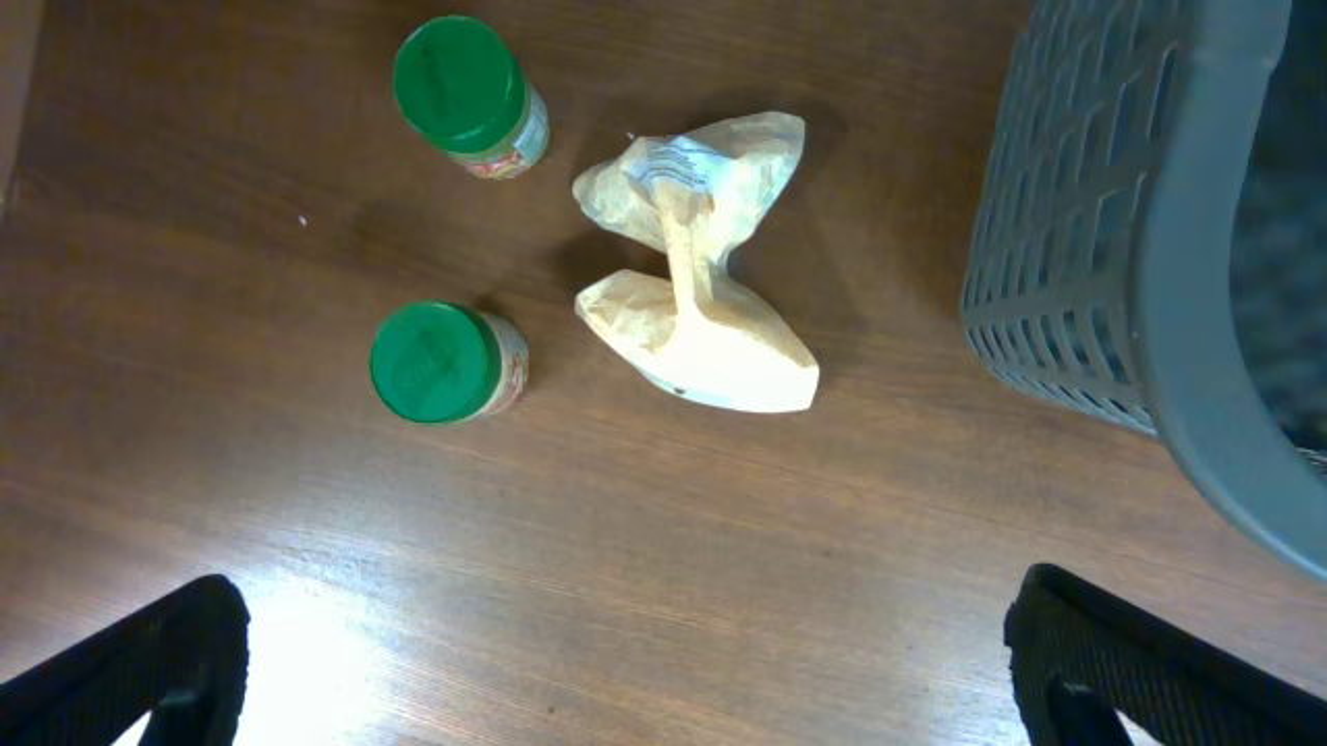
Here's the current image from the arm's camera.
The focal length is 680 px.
[INFO] the green lid at (459,81) width, estimated: 7 cm
[INFO] the container at (1145,297) depth estimate: 14 cm
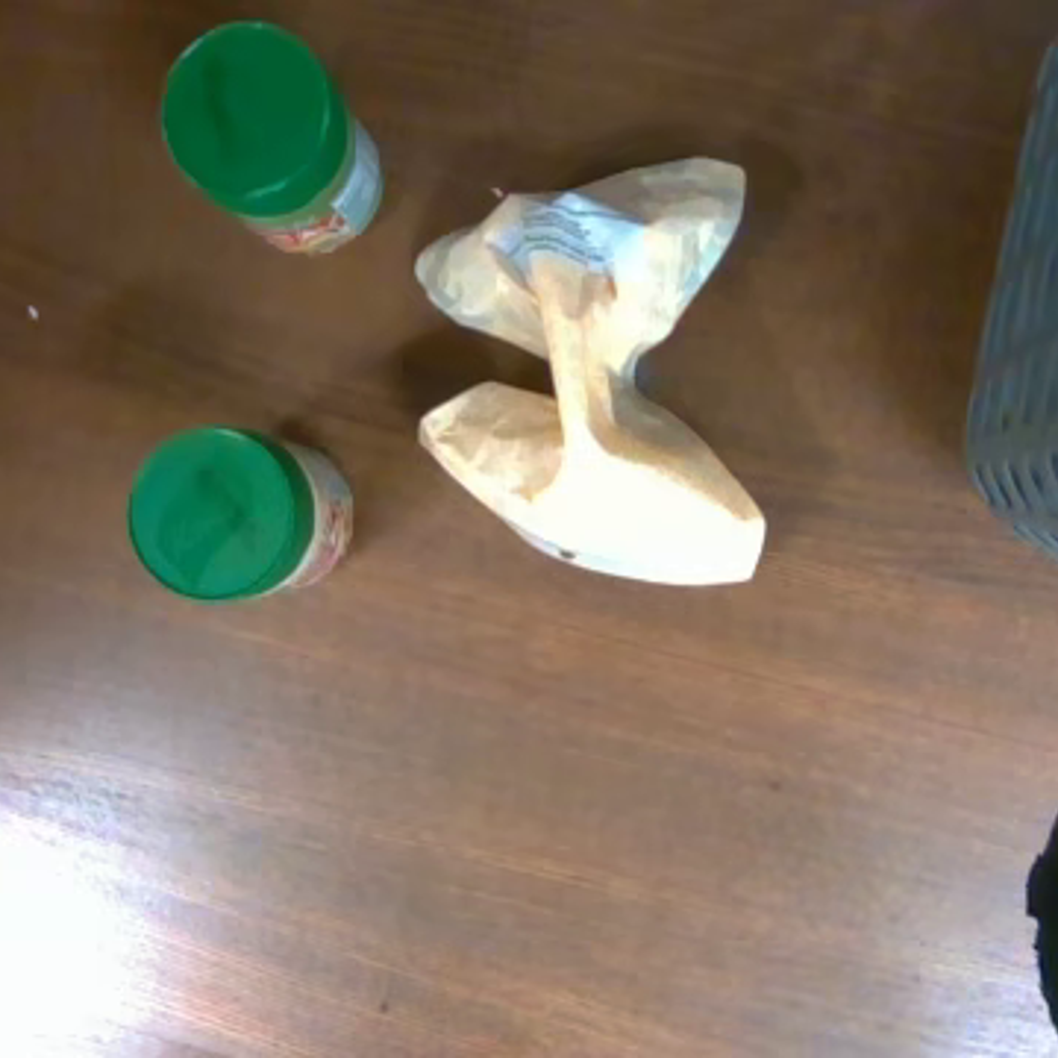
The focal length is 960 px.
[INFO] the green lid at (254,101) depth estimate: 35 cm
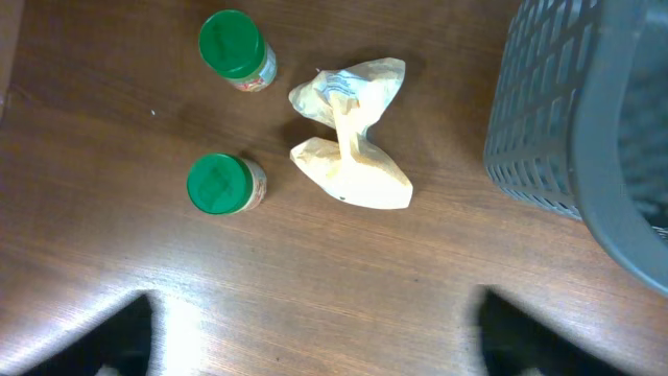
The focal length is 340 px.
[INFO] the cream paper bag depth estimate: 36 cm
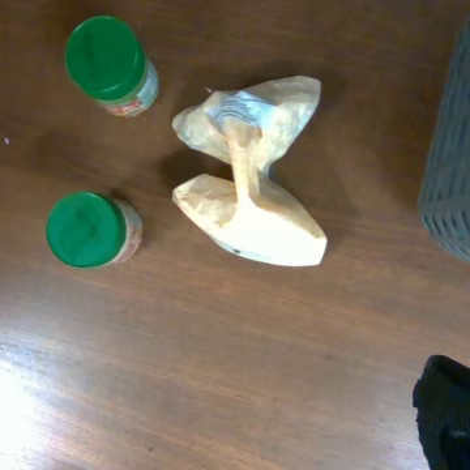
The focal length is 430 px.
[INFO] the green lid at (86,221) depth estimate: 36 cm
